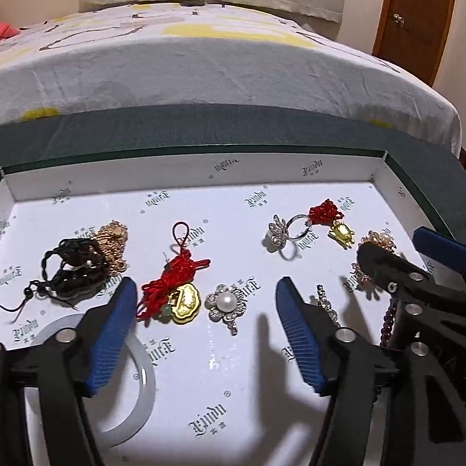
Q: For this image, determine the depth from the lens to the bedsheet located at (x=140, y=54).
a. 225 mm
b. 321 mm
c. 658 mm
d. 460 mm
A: b
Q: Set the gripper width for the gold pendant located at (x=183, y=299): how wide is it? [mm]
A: 15 mm.
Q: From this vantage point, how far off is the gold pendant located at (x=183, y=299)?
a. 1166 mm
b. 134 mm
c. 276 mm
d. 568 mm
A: b
